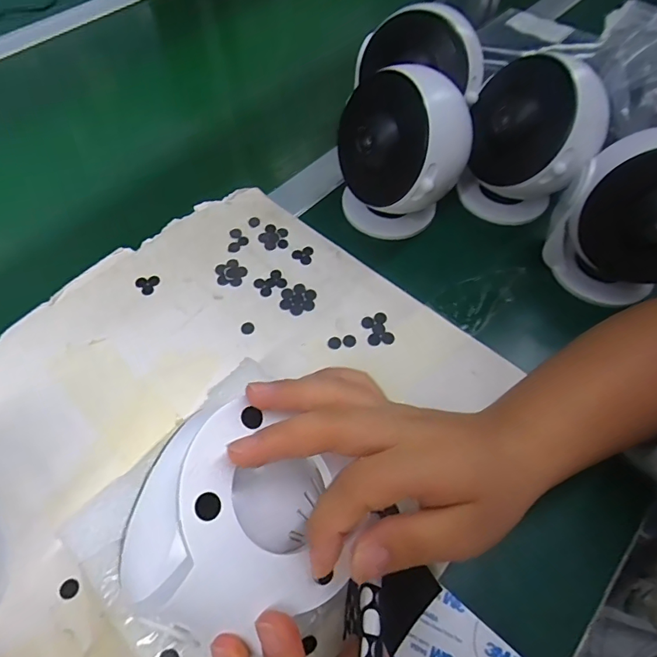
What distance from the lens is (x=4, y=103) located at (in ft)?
3.302

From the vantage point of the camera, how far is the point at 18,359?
338 mm

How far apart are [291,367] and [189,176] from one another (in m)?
0.987

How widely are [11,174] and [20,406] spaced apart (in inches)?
40.15

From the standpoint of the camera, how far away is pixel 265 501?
0.649ft

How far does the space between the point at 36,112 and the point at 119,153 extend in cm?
18.3

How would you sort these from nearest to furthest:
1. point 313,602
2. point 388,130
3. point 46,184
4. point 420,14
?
1. point 313,602
2. point 388,130
3. point 420,14
4. point 46,184

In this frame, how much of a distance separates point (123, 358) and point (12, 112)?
1.013 meters

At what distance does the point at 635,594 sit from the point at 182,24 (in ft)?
3.827

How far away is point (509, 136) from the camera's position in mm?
362

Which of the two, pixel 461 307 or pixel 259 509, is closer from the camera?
pixel 259 509

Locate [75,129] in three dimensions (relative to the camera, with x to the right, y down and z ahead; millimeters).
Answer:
(-602, -473, 1083)

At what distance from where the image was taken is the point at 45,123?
1.056 meters

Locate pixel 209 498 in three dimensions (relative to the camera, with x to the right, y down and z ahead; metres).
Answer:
(-0.045, 0.064, 0.171)

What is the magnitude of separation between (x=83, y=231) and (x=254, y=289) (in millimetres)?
1026

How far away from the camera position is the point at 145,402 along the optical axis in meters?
0.326

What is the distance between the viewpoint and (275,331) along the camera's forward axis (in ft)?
1.179

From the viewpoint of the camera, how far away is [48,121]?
105.7cm

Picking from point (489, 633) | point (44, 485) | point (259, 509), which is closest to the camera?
point (259, 509)

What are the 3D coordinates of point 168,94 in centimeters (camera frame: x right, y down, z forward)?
(-37.4, -54.6, 106.3)

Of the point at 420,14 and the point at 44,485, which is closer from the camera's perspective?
the point at 44,485

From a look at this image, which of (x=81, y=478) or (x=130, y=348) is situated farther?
(x=130, y=348)

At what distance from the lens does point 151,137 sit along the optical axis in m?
1.118
